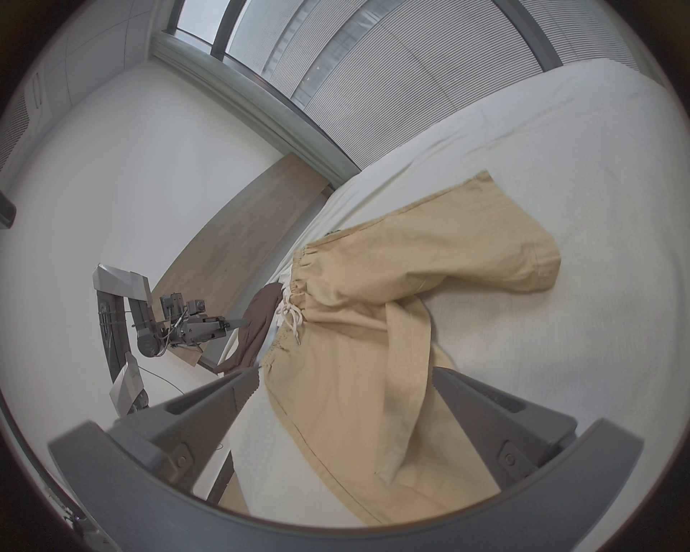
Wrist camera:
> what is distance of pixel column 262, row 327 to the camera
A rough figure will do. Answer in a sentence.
Pixel column 262, row 327 is at a depth of 48 cm.
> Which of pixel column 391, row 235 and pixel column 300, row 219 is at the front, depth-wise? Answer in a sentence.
Out of pixel column 391, row 235 and pixel column 300, row 219, closest to the camera is pixel column 391, row 235.
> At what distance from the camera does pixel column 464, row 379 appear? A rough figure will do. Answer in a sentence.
The distance between the lens and pixel column 464, row 379 is 7 cm.
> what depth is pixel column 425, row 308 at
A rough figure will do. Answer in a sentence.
Pixel column 425, row 308 has a depth from the camera of 18 cm.
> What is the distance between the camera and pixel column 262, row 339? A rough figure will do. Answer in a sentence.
The camera's distance to pixel column 262, row 339 comes out to 44 cm.
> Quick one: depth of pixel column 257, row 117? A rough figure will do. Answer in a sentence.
Looking through the camera, pixel column 257, row 117 is about 100 cm away.
